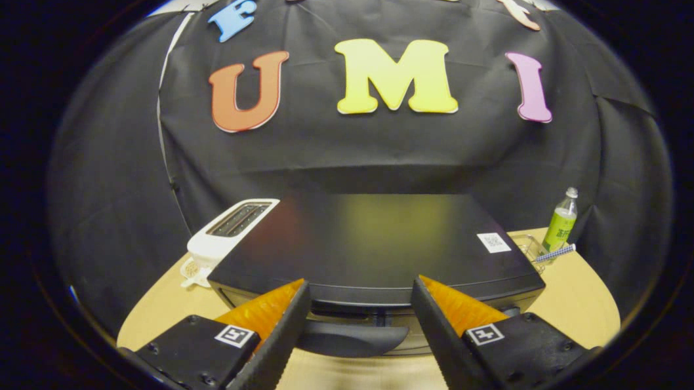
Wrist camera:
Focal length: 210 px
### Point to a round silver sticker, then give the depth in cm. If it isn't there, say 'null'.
null

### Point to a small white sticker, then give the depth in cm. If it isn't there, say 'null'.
493,242, 17.8 cm

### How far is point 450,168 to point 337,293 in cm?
52.6 cm.

